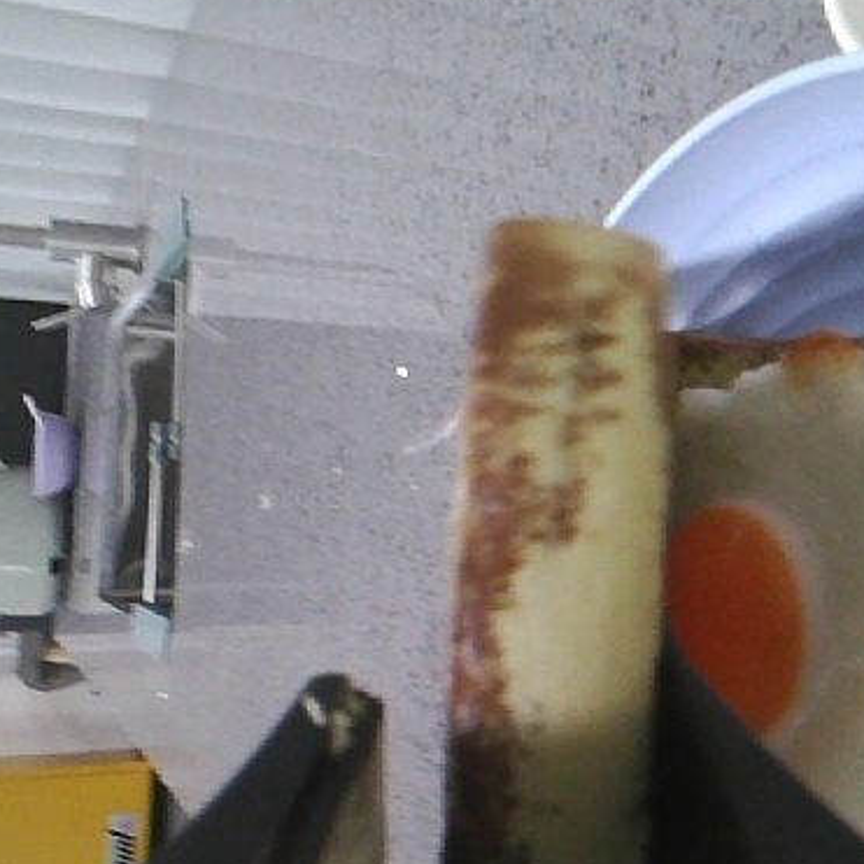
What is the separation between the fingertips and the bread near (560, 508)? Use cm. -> approximately 3.1 cm
